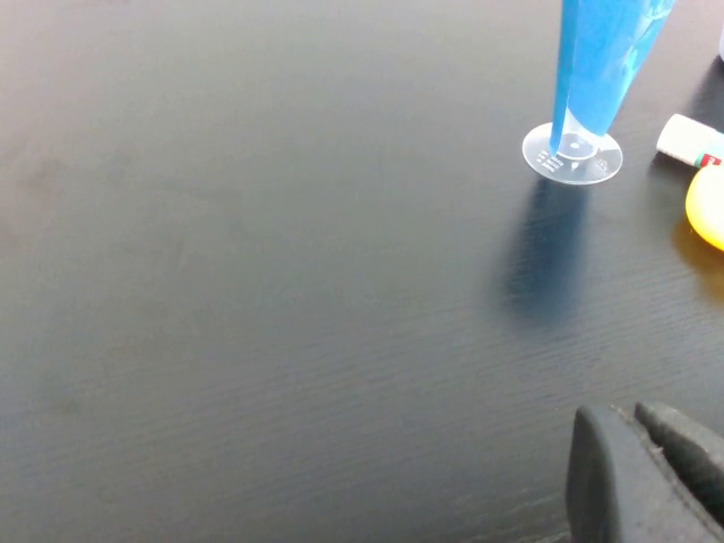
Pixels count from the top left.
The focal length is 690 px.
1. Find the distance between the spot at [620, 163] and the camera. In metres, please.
0.363 metres
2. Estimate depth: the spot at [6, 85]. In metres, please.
0.417 metres
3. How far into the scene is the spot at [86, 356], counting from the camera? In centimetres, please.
27.8 centimetres
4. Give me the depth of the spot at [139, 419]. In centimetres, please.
25.8 centimetres
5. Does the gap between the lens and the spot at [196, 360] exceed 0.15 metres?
Yes
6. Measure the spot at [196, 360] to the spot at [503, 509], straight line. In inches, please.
5.1 inches
